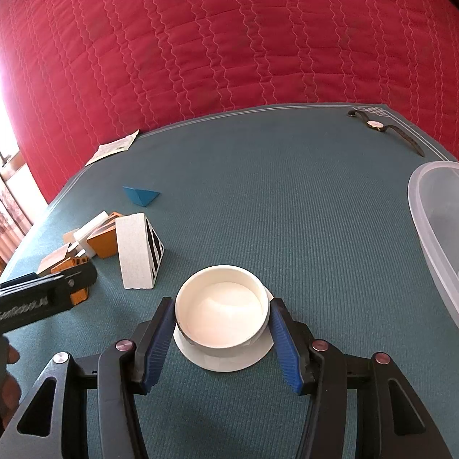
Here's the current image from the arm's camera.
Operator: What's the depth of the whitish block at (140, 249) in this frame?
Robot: About 15.6 cm
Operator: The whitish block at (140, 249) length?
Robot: About 5.7 cm
